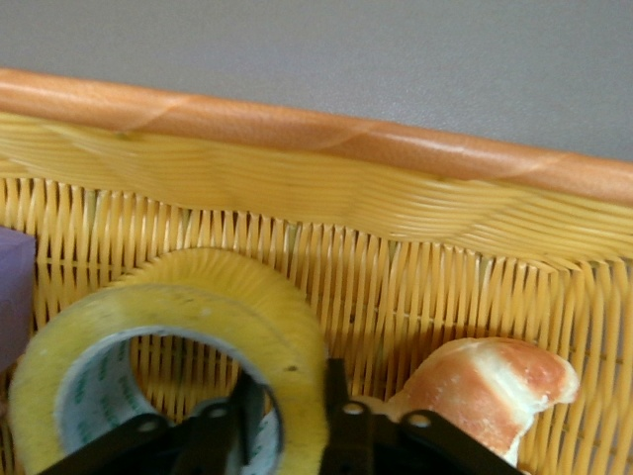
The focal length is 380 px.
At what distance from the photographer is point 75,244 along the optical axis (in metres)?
0.168

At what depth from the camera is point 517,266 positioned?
0.545ft

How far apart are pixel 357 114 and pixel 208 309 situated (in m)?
0.101

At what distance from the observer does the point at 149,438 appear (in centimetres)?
10.3

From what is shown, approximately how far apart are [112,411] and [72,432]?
0.025 metres

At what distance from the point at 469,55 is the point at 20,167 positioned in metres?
0.183

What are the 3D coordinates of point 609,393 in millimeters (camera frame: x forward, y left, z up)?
(153, -118, -62)

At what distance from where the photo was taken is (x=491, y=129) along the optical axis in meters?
0.164

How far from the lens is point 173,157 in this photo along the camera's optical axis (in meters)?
0.112

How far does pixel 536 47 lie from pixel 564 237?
8.3 cm

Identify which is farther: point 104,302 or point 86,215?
point 86,215

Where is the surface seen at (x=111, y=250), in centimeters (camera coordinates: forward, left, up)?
(16.9, 9.2, -0.5)

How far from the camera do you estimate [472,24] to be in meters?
0.155

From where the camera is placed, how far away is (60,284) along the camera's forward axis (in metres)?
0.170

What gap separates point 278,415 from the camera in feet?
0.411

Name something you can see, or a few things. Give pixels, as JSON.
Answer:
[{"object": "ring wall", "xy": [297, 381]}]
